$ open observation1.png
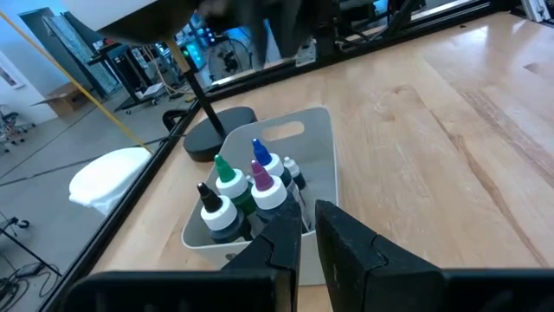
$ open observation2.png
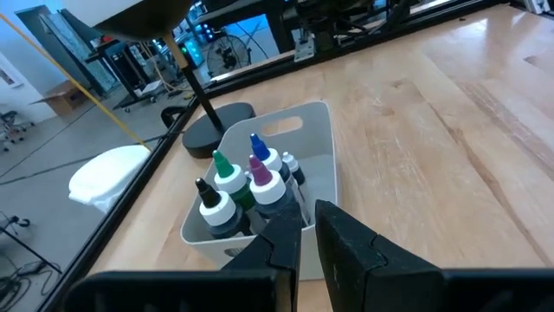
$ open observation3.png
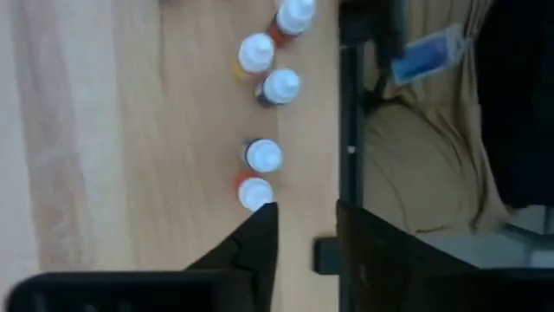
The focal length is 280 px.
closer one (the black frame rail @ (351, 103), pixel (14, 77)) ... pixel (14, 77)
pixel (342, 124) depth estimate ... 20 cm
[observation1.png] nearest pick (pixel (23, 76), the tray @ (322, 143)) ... the tray @ (322, 143)
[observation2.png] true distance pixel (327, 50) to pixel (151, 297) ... 72 cm
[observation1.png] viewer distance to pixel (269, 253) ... 6 cm
